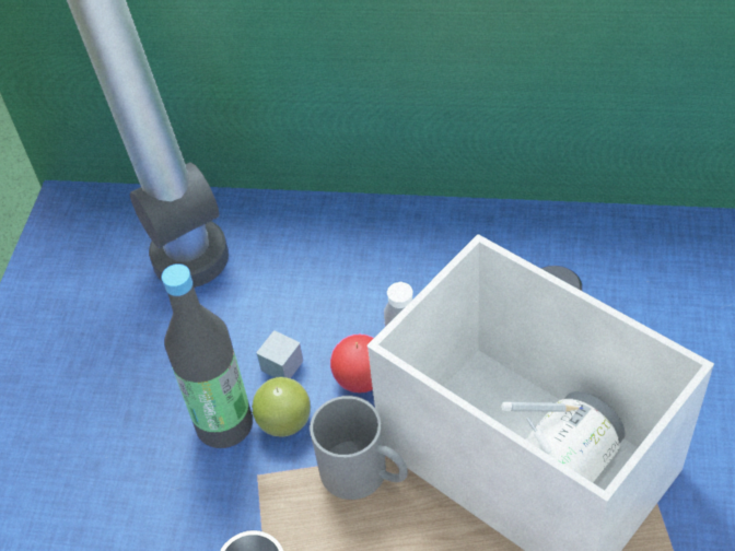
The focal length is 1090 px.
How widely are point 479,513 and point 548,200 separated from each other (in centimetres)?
52.2

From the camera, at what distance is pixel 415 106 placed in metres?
1.493

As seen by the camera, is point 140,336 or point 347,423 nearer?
point 347,423

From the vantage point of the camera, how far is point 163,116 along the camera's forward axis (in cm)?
139.2

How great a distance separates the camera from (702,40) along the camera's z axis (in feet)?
4.437

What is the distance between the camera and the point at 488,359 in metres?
1.429

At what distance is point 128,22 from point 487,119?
499 millimetres

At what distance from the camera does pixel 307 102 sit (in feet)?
4.959

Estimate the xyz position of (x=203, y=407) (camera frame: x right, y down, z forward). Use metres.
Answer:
(-0.196, 0.158, 1.302)

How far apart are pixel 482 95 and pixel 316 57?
0.227 m

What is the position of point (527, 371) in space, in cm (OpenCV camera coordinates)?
(20.2, 12.1, 138.9)

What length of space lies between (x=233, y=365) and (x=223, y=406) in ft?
0.191

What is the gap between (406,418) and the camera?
1244 millimetres

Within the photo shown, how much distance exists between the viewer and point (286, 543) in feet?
4.218

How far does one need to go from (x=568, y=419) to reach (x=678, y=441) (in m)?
0.125

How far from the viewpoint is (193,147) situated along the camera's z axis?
161.0 cm

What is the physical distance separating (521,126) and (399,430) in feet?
1.556

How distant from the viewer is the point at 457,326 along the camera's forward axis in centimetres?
134.4

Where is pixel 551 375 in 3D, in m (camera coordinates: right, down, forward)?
(0.227, 0.124, 1.357)
